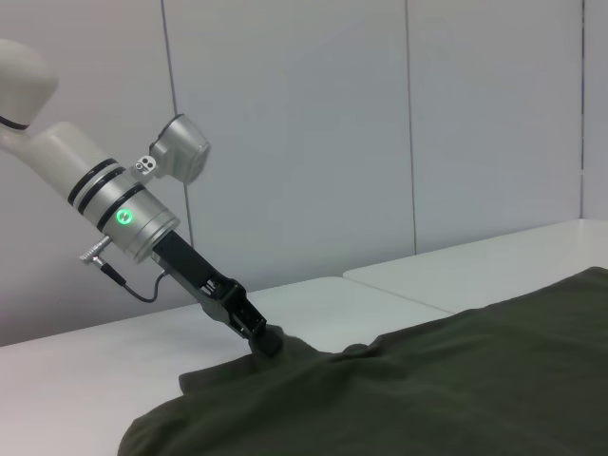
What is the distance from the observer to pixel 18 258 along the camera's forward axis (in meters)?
0.75

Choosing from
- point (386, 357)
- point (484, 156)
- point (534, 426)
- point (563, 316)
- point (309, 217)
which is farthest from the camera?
point (484, 156)

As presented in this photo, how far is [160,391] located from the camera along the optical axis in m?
0.54

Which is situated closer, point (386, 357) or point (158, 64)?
point (386, 357)

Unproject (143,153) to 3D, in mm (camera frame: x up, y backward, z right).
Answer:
(105, -798, -229)

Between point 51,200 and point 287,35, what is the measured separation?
16.09 inches

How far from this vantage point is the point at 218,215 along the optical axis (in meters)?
0.86

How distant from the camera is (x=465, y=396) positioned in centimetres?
47.0

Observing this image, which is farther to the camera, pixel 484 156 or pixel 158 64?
pixel 484 156

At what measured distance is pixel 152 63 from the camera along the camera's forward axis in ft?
2.58

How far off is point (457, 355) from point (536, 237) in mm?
592

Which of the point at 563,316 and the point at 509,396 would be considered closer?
the point at 509,396

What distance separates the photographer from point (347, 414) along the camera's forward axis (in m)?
0.44

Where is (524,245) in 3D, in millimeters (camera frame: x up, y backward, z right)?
(-29, -1014, 376)

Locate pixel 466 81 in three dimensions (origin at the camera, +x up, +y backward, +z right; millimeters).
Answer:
(261, -1021, 277)

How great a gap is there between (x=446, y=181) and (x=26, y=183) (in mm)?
674

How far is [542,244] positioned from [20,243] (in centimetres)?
82.1

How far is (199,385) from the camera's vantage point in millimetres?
499

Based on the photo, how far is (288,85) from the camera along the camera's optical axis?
2.876ft

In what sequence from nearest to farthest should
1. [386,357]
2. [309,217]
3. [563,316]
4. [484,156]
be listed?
[386,357] < [563,316] < [309,217] < [484,156]

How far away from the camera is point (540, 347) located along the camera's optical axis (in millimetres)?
563

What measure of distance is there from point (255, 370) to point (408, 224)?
55.2 centimetres

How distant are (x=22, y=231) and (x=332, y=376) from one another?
0.48 metres
